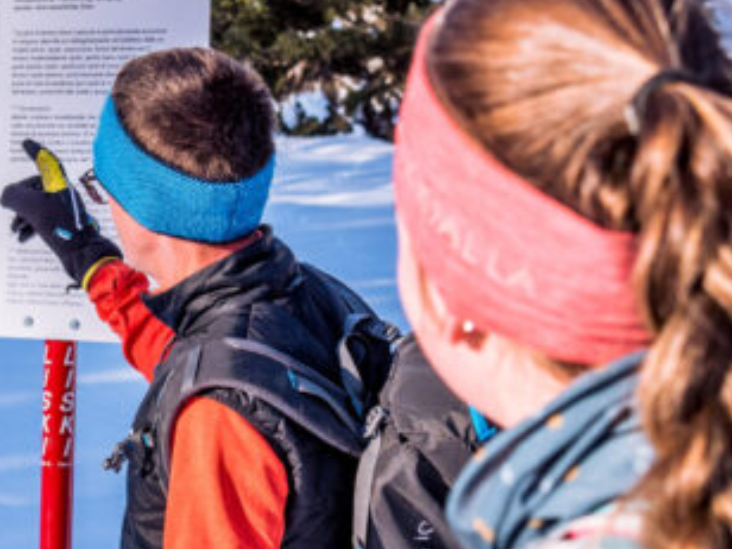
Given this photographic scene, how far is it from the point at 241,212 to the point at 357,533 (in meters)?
0.47

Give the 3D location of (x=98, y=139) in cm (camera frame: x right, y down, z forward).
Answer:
(-41, -21, 204)

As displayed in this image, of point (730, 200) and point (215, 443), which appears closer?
point (730, 200)

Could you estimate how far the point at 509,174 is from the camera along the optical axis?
911 millimetres

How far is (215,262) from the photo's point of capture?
187 centimetres

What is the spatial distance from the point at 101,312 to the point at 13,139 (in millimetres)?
396

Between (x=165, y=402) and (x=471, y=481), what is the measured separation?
0.81m

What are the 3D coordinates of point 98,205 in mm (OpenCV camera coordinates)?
(-512, -132, 2541)

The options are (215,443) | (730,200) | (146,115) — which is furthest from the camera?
(146,115)

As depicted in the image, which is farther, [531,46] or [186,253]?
[186,253]

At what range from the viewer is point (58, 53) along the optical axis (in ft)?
8.28

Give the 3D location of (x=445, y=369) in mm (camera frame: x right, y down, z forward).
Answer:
(60, 73, 1066)

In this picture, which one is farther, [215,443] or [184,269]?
[184,269]

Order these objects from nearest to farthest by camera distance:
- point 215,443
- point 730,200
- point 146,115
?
point 730,200 → point 215,443 → point 146,115

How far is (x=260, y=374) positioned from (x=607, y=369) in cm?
82

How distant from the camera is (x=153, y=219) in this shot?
191 centimetres

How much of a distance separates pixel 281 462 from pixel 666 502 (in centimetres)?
90

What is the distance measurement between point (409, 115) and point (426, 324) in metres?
0.16

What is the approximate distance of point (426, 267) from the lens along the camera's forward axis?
3.32ft

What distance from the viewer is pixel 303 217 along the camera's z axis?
11.2 meters

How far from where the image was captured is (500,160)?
918 millimetres

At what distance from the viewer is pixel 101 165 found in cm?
200

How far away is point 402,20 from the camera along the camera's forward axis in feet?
59.2
